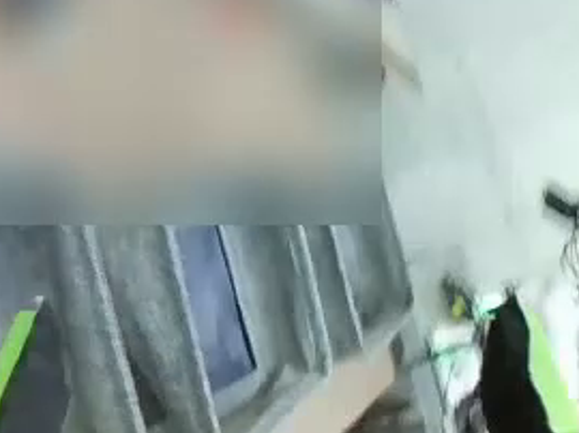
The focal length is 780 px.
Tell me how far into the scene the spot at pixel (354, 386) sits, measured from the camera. 1.03 m
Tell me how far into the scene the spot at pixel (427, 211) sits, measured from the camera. 3.60 m
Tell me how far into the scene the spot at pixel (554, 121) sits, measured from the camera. 3.39 m
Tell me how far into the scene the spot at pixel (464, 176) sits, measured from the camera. 3.54 m
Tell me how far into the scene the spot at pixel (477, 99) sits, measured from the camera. 3.52 m
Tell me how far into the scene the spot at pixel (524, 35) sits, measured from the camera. 3.43 m
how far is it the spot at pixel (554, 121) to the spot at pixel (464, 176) 0.49 m
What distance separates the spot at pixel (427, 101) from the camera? 3.60 m
